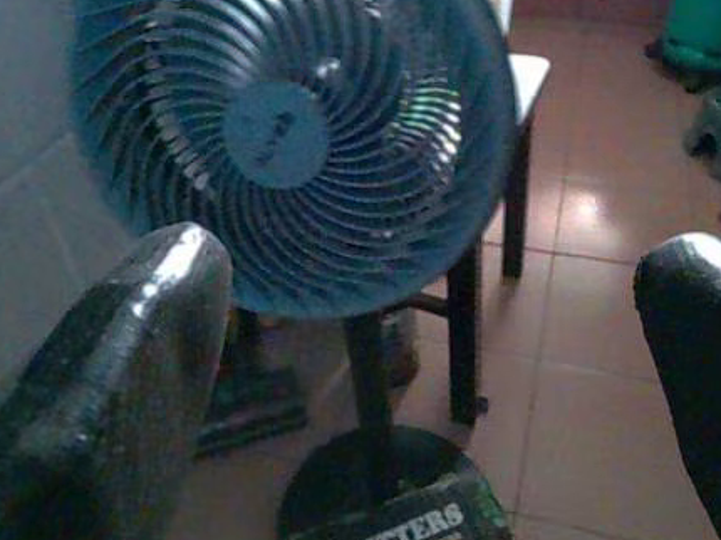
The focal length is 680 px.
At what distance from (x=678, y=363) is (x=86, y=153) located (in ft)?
1.239

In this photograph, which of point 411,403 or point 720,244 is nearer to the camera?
point 720,244

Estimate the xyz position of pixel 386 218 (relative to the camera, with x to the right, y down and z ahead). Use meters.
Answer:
(0.015, -0.029, 0.381)

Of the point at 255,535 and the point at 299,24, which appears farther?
the point at 255,535

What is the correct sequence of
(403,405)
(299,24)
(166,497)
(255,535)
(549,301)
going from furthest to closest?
(549,301) > (403,405) > (255,535) > (299,24) > (166,497)

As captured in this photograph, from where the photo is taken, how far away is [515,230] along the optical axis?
3.763ft

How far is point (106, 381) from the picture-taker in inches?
2.51

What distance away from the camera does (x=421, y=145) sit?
14.03 inches

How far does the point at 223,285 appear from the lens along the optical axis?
98 millimetres

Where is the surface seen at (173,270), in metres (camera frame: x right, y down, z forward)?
(-0.022, 0.000, 0.081)

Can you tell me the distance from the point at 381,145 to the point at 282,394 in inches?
27.68

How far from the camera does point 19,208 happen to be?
0.718 m

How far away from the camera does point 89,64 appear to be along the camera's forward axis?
1.216 ft

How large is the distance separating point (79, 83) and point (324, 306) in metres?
0.189

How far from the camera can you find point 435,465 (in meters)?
0.902

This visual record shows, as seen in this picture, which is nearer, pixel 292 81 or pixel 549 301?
pixel 292 81

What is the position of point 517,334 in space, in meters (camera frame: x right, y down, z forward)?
(0.257, 0.104, 1.111)

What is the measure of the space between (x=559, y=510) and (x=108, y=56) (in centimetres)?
78.1

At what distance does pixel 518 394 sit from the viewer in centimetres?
102.2

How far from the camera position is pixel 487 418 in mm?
997

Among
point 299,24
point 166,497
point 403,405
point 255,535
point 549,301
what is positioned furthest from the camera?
point 549,301

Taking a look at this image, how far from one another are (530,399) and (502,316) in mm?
174

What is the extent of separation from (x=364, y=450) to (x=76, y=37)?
21.64 inches
